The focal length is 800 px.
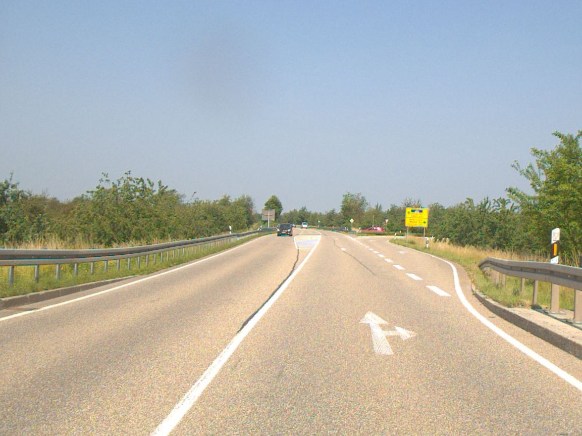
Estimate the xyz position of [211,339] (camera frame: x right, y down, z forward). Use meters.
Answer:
(-0.99, 1.46, 10.17)

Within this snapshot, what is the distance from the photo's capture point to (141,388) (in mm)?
7261

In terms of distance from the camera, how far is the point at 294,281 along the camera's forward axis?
2052cm

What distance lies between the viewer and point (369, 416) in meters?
6.35

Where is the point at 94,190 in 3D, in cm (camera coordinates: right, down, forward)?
(-1393, -188, 5847)

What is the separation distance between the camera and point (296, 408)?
21.9 feet

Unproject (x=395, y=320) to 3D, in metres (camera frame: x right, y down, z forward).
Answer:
(1.65, 1.54, 12.54)

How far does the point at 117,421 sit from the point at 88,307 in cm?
844

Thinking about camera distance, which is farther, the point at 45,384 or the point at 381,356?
the point at 381,356

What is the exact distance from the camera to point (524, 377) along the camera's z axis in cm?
796

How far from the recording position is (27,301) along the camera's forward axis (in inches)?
597

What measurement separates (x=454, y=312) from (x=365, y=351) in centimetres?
501

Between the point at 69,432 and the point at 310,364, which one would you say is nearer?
the point at 69,432

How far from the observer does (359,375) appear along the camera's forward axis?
7980 mm

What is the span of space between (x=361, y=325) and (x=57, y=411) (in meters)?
6.08

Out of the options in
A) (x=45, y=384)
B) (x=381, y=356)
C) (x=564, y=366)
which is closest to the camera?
(x=45, y=384)

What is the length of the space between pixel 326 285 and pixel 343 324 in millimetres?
7496

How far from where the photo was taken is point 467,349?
9690mm

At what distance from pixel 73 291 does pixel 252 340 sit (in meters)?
8.46

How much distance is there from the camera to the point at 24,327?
11.5m

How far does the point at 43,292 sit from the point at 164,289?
281 cm

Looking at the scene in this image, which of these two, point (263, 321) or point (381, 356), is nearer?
point (381, 356)

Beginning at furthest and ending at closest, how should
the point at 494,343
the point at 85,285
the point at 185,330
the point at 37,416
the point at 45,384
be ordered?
the point at 85,285 > the point at 185,330 > the point at 494,343 > the point at 45,384 > the point at 37,416
